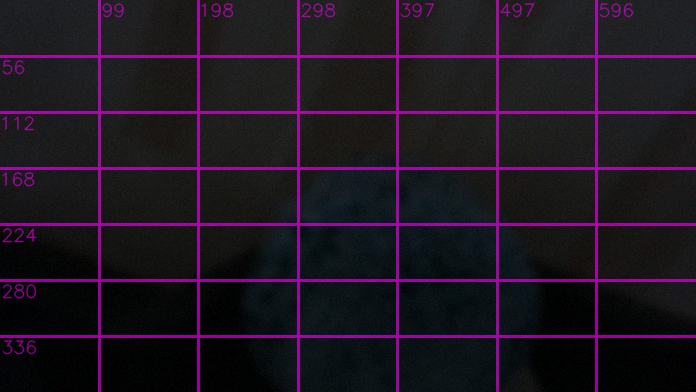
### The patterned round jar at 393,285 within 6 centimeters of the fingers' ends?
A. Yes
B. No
A

